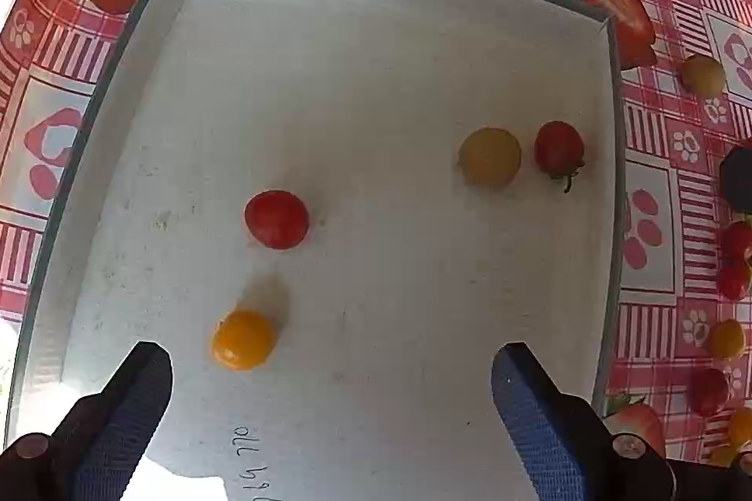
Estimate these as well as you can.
(1) In the camera's view, should the gripper head left or right to get from the yellow cherry tomato at (242,342) to the tan fruit at (489,156)?
Solution: right
(2) If this photo were printed on thin paper and viewed through the back against a light, would the yellow cherry tomato at (242,342) appear to the right or left of the tan fruit at (489,156)?
Solution: right
(3) Suppose the wrist-camera picture is spun 180 degrees. Of the yellow cherry tomato at (242,342) or the tan fruit at (489,156), which ends up closer to the image's top?
Solution: the yellow cherry tomato
